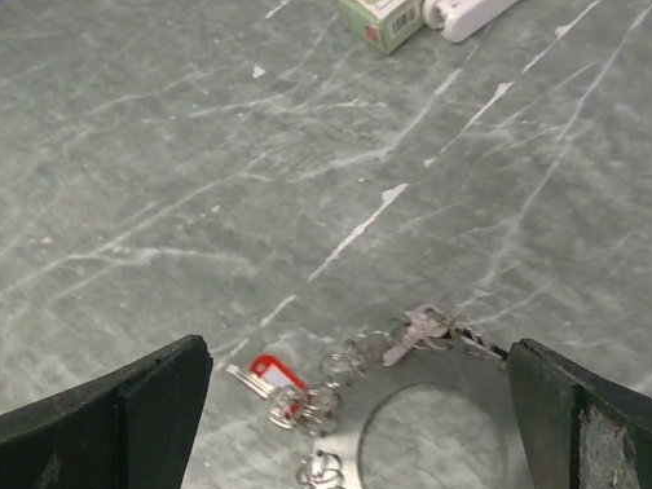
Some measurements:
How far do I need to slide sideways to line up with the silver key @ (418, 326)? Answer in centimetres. right by 2.8 centimetres
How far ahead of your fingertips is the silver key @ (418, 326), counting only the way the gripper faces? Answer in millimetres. about 104 millimetres
